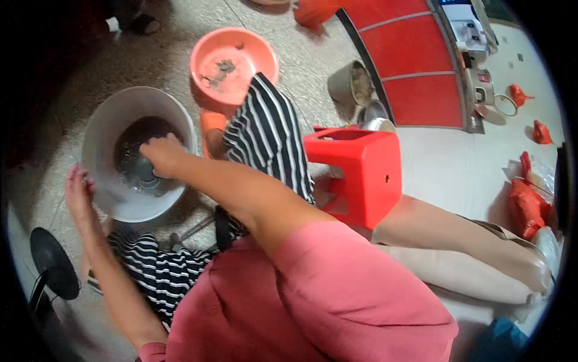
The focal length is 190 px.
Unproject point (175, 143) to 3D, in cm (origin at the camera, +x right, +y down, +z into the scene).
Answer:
(-23.7, -9.7, 32.7)

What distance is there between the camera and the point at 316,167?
103.1 centimetres

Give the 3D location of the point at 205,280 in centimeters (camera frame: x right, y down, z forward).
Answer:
(-11.2, 12.3, 21.1)

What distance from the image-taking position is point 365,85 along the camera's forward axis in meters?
0.95

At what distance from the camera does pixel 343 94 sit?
1.03m

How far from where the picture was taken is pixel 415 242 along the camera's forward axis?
0.49 meters

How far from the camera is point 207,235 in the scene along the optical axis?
723 mm

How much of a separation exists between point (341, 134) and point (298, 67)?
46.8 cm

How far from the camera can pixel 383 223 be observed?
2.080 feet

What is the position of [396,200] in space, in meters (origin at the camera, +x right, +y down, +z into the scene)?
(0.427, 0.043, 0.640)

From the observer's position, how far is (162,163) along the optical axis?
0.986ft

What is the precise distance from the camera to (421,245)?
462 mm

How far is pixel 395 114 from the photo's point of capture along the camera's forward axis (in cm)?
128.6

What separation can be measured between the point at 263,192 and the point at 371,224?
0.47 m

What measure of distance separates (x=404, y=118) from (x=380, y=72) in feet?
1.47
